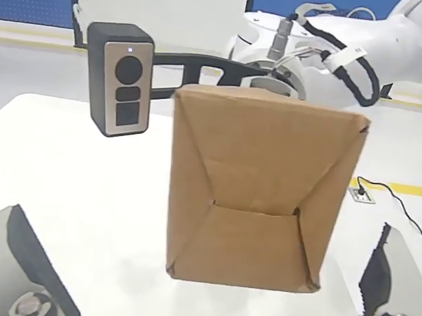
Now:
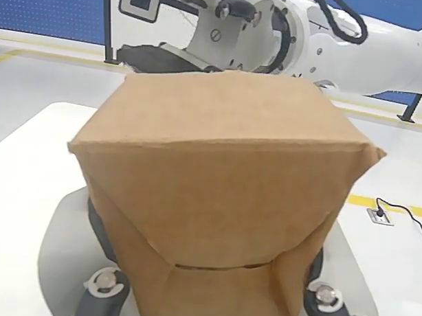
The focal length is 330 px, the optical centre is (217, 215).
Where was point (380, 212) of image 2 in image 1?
[361, 191]
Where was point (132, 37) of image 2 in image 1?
[102, 19]
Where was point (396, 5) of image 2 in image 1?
out of view
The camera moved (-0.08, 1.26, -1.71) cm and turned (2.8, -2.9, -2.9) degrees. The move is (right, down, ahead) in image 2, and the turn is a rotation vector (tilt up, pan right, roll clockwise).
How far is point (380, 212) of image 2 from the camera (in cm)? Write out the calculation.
Match in image 1: (361, 191)
Lens distortion: small
Corrected for the turn = (361, 191) rotated by (-2.8, 2.9, 2.9) degrees = (382, 215)
Disparity in y = 215 - 212 = 3 px, too small to triangulate
Depth by eye ≈ 179.1 cm
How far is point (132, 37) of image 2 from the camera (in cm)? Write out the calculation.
Match in image 1: (102, 19)
Lens distortion: too large to triangulate
Depth by eye ≈ 292.2 cm
